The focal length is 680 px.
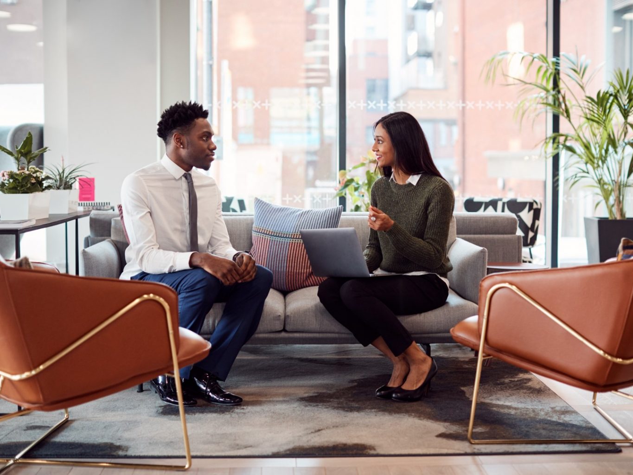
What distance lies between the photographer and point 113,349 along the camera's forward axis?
6.17 feet

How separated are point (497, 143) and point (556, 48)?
3.24 feet

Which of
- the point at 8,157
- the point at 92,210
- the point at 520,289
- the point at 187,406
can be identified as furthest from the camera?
the point at 8,157

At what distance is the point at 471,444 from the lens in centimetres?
223

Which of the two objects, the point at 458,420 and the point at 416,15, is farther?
the point at 416,15

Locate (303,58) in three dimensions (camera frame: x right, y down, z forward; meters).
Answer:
(-0.11, -1.62, 6.09)

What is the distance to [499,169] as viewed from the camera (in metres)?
6.25

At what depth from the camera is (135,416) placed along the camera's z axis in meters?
2.52

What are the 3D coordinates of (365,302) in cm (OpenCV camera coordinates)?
(20, 26, 270)

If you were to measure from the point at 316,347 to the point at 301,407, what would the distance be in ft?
3.38

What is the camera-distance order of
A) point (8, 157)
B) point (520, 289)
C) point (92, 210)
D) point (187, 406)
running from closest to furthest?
point (520, 289) → point (187, 406) → point (92, 210) → point (8, 157)

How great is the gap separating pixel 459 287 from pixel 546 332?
102cm

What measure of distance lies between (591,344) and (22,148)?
254 centimetres

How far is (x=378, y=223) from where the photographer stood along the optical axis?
107 inches

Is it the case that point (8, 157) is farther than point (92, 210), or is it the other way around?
point (8, 157)

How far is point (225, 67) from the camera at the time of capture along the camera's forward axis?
238 inches

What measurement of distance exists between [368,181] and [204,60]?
7.30 ft

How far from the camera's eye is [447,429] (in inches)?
93.3

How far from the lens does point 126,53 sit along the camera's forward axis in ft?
17.3

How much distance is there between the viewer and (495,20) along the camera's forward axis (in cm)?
615

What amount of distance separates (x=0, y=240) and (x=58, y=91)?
5.02 ft

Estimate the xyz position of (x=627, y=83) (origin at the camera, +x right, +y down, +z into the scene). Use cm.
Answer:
(244, -121, 533)

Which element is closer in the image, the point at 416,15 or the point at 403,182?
the point at 403,182
